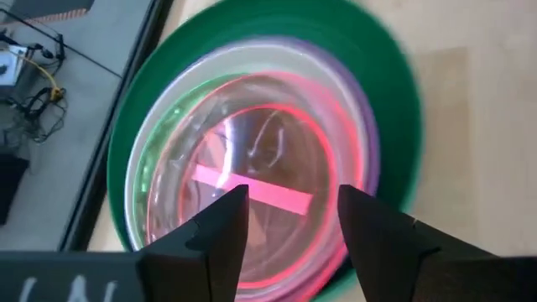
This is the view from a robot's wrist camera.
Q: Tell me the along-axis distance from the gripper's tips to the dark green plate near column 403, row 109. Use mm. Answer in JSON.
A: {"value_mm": 73}
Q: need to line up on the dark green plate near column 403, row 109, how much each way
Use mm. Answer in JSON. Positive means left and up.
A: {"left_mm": -73, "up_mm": 24}
